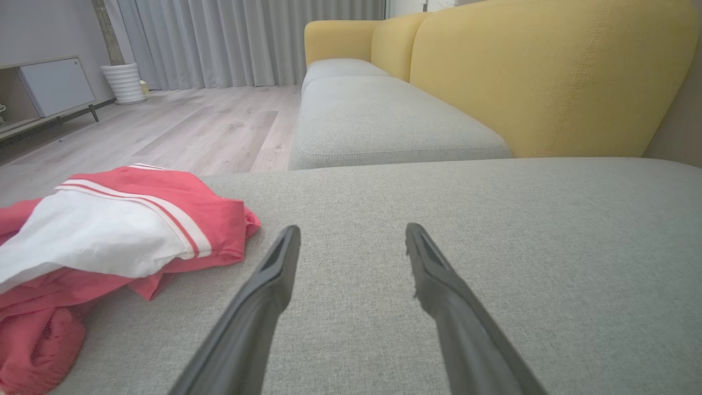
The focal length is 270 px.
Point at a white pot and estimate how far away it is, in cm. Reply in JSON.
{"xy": [120, 74], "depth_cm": 258.4}
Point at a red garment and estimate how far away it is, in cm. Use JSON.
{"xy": [69, 291], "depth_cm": 19.7}
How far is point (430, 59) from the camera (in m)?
1.240
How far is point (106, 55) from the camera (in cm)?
265.4
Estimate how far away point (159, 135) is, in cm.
181.5
